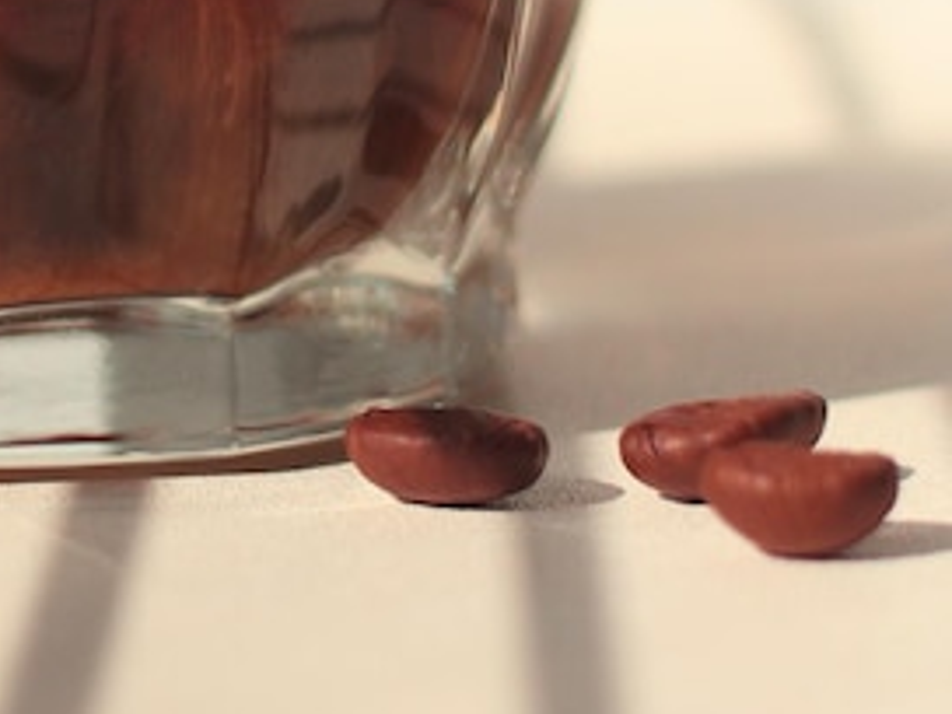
- depth to the roasted coffee bean near (712, 432): 41.2 cm
- the roasted coffee bean near (712, 432) span: 1.3 cm
